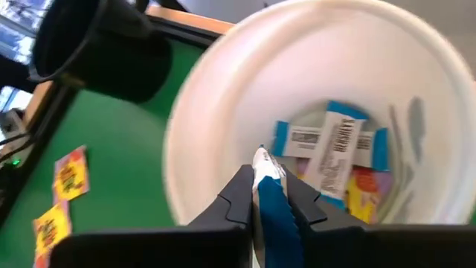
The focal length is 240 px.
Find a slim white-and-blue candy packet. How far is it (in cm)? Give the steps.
Position in the image: (329, 167)
Edges: (314, 148), (352, 158)
Apparent size = √((352 − 314)² + (158 − 148)²) = 39 px
Actual size ≈ 2.8 cm
Depth = focal length × actual size ÷ apparent size = 240 × 2.8 ÷ 39 = 17.2 cm
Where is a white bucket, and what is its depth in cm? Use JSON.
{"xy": [351, 51], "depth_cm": 14.0}
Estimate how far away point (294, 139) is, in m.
0.218
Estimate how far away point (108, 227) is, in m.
0.322
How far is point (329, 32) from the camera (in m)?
0.135
